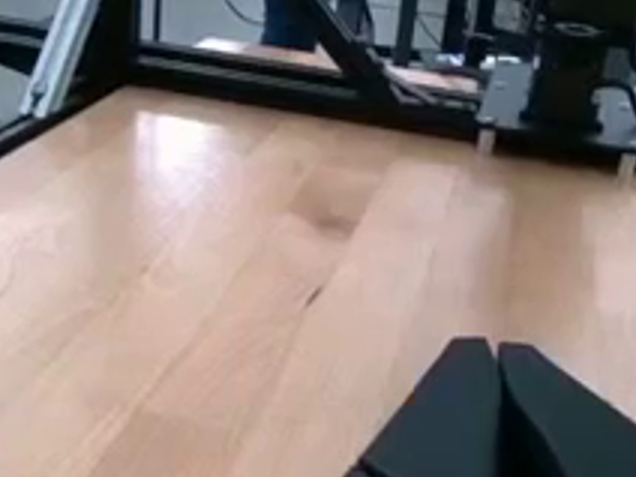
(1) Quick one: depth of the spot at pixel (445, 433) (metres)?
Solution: About 0.080 metres from the camera.
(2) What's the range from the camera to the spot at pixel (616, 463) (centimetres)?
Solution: The depth is 7.4 centimetres.
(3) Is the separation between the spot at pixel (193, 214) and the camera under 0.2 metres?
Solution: Nope.
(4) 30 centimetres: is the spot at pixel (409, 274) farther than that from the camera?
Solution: Yep.
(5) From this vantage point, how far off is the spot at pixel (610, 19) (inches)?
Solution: Close to 26.7 inches.
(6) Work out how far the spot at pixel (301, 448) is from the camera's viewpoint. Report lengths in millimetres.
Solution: The spot at pixel (301, 448) sits about 383 millimetres away.
